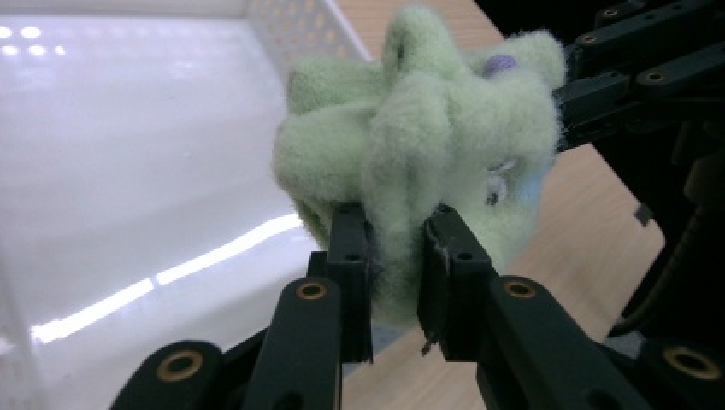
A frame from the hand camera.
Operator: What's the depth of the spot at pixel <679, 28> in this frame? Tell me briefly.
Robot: Close to 15 cm.
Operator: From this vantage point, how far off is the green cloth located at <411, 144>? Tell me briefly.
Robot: Depth: 7 cm.
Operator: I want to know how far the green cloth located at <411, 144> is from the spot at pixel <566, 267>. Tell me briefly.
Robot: Just about 35 cm.
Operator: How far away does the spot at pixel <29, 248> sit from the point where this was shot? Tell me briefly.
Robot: I'd estimate 17 cm.
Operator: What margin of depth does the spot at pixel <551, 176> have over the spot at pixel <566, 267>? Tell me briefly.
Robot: The spot at pixel <551, 176> is 6 cm farther back.
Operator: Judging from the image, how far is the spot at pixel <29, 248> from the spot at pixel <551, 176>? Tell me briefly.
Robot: Approximately 45 cm.
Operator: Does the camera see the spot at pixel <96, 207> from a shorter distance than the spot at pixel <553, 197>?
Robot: Yes.
